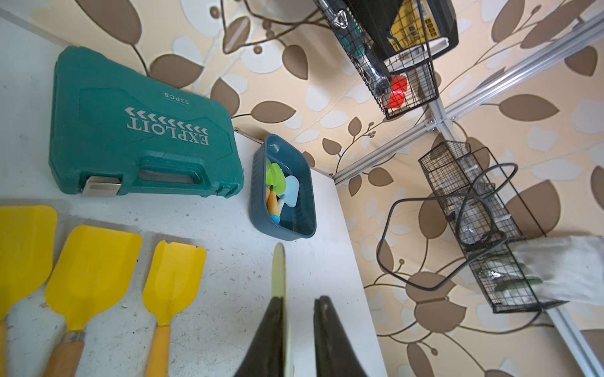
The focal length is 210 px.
To line up with the yellow shovel seen at (179, 259), the gripper must shift left.
Along the tool axis, the yellow shovel seen at (179, 259) sits beyond the tool tip by 17 cm.
